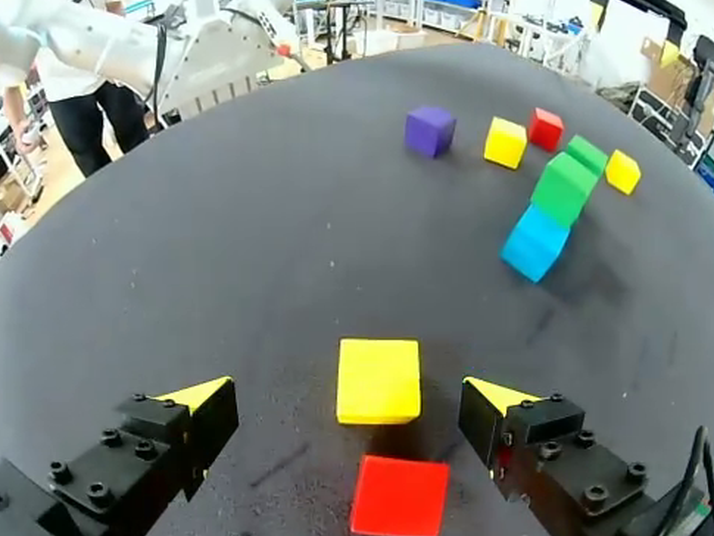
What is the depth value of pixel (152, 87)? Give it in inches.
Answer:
17 in.
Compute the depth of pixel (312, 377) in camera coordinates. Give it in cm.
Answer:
14 cm.
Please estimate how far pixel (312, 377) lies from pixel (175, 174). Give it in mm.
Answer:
209 mm.
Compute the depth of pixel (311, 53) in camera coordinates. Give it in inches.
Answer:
104 in.
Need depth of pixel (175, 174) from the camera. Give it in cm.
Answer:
23 cm.
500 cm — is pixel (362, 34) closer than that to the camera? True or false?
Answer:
True.
